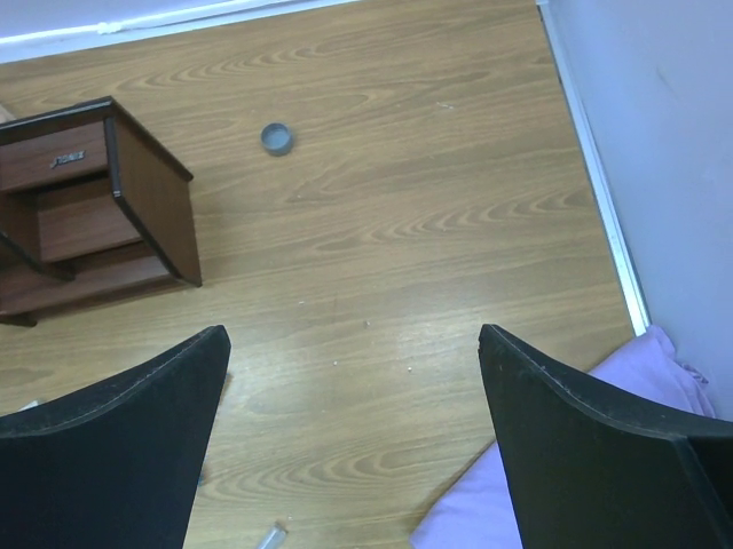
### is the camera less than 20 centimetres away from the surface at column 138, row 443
Yes

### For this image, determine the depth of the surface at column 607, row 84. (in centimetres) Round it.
Approx. 48 centimetres

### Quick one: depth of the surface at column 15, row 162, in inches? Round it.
Approx. 14 inches

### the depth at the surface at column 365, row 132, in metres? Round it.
Approx. 0.49 metres

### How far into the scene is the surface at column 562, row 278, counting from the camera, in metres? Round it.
Approx. 0.43 metres

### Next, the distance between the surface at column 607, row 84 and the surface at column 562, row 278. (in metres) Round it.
Approx. 0.22 metres

